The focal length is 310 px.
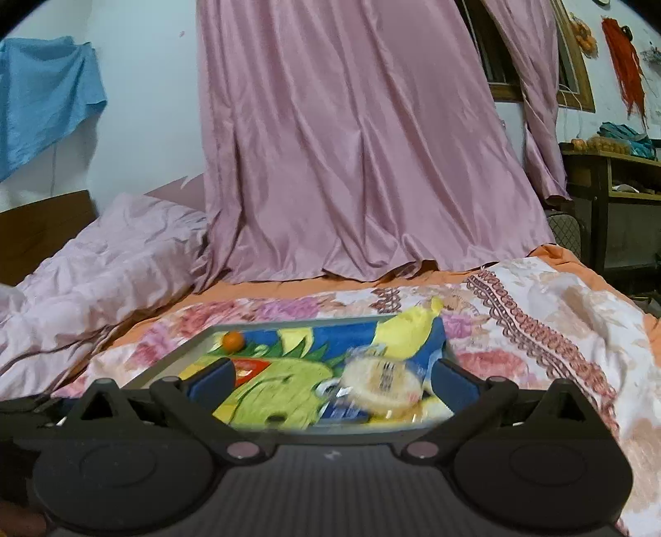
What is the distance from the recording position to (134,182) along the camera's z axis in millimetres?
1295

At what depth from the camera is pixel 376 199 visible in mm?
837

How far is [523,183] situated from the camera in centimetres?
78.6

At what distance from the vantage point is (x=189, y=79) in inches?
42.44

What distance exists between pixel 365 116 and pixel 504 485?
95.4cm

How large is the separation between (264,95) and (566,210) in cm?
108.9

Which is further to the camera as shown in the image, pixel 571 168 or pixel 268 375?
pixel 571 168

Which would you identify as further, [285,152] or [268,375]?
[285,152]

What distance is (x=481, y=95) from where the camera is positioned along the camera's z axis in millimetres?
825

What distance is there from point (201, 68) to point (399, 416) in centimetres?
128.1

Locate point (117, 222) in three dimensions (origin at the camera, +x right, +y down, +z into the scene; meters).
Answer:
(-0.889, -0.265, 1.012)

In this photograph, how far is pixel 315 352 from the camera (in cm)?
41.7

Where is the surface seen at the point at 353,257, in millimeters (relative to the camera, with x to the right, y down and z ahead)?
(52, -78, 818)

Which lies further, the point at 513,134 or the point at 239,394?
the point at 513,134

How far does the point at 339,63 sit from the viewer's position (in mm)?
782

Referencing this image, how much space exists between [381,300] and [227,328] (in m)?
0.26

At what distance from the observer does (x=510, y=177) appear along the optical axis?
797mm
